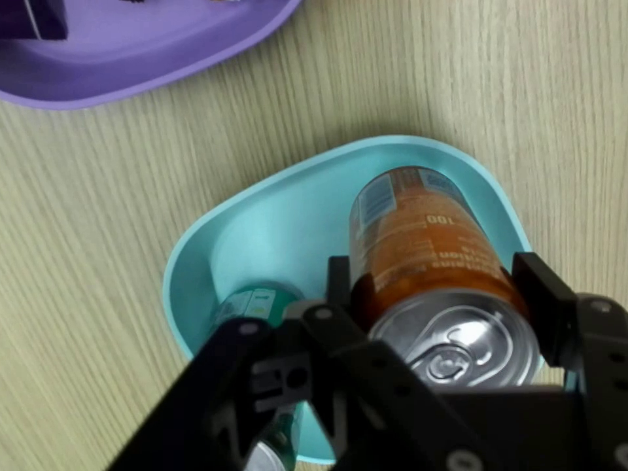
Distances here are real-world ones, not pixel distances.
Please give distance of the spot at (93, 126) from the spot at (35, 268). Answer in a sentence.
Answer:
The distance from the spot at (93, 126) to the spot at (35, 268) is 9.3 centimetres.
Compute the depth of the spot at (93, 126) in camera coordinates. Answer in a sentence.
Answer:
The range from the camera to the spot at (93, 126) is 24.3 centimetres.
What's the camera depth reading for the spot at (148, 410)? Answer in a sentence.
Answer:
Relative to the camera, the spot at (148, 410) sits at a depth of 32.1 centimetres.
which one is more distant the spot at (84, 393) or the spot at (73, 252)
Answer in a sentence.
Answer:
Looking at the spot at (84, 393) and the spot at (73, 252), the one further back is the spot at (84, 393).
